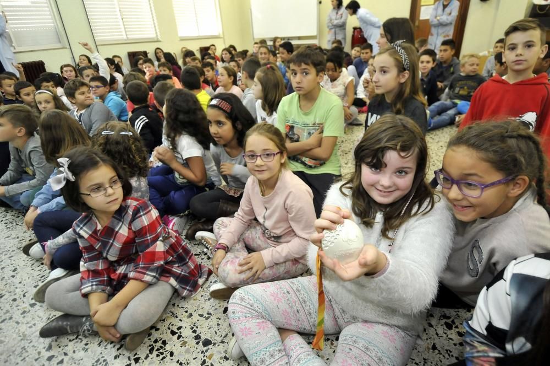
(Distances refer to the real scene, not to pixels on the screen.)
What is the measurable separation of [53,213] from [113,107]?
6.33 feet

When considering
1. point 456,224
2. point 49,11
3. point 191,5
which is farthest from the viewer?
point 191,5

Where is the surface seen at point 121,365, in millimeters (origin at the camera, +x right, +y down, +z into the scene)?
(-630, 747, 1135)

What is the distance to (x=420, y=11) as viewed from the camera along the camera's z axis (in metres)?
6.83

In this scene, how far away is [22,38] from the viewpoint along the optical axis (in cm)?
564

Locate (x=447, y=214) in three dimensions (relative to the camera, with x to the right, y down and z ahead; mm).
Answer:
(584, 107, 936)

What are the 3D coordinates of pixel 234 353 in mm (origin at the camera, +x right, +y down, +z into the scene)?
(-158, 655, 1069)

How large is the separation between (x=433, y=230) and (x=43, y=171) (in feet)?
8.41

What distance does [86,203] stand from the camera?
1.17m

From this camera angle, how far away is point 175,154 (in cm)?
200

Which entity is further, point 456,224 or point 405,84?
point 405,84

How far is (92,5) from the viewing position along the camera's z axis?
6.37 metres

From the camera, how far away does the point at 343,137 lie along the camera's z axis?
329 centimetres

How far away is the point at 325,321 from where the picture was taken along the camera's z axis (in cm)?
107

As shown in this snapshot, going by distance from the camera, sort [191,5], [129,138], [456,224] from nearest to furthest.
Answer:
1. [456,224]
2. [129,138]
3. [191,5]

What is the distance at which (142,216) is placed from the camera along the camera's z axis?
1.23 metres

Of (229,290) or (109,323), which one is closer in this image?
(109,323)

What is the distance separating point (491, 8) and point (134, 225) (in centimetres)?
801

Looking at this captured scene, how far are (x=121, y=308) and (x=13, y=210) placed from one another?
6.91 ft

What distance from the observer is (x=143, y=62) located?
216 inches

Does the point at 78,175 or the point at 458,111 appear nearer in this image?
the point at 78,175

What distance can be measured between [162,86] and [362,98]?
280 cm

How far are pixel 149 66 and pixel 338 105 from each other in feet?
15.6
